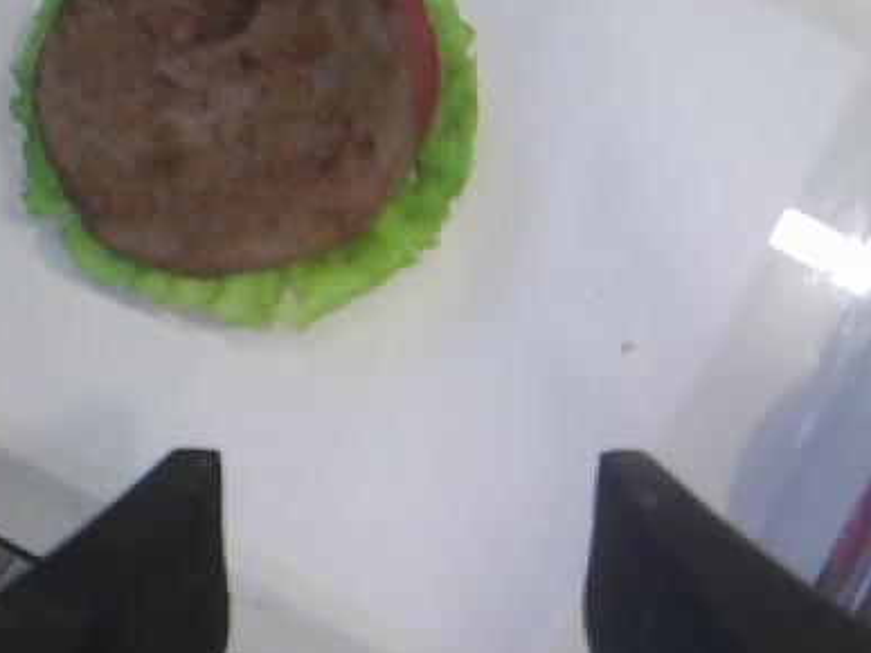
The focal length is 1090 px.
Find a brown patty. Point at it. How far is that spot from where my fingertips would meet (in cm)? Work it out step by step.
Where the fingertips would meet: at (407, 530), depth: about 12.2 cm
Brown patty: at (228, 91), depth: about 25.9 cm
Forward = object depth - fingertip depth = 25.9 - 12.2 = 13.7 cm
Right of the fingertips: about -4.3 cm
Down from the fingertips: about -7.6 cm
Straight-line distance = sqrt(forward^2 + right^2 + down^2) = sqrt(13.7^2 + (-4.3)^2 + (-7.6)^2) = 16.2 cm
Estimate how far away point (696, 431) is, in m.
0.30
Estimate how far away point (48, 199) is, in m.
0.28
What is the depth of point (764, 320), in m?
0.30
